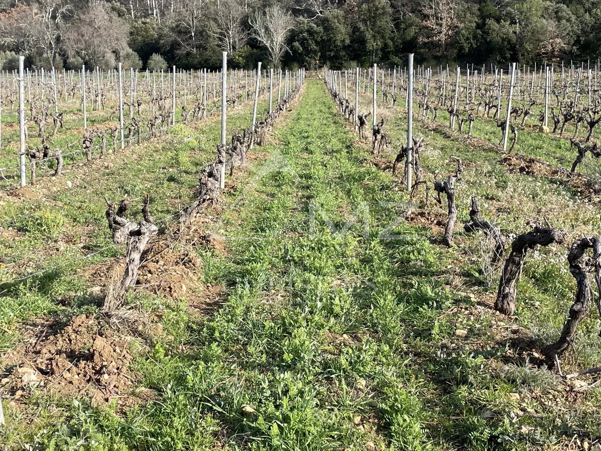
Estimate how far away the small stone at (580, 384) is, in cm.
346.1
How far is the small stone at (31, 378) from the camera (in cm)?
332.4
